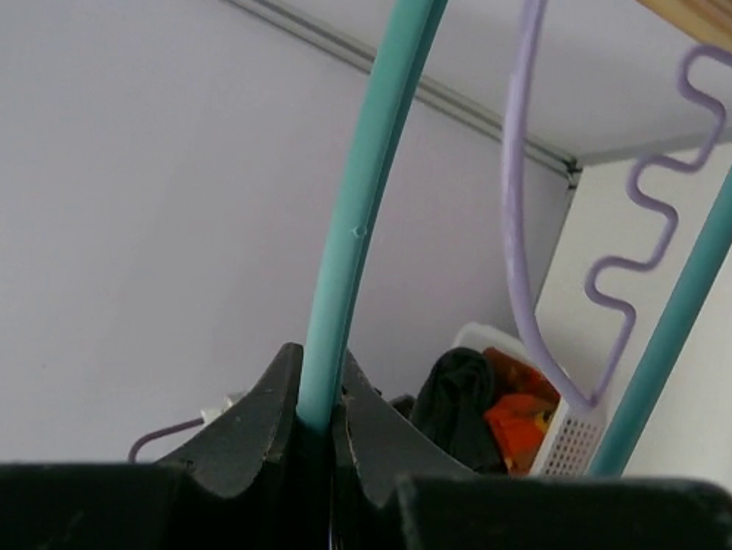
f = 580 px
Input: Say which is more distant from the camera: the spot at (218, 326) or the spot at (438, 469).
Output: the spot at (218, 326)
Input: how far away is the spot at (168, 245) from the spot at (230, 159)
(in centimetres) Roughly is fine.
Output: 15 cm
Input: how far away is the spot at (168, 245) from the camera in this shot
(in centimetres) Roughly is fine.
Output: 79 cm
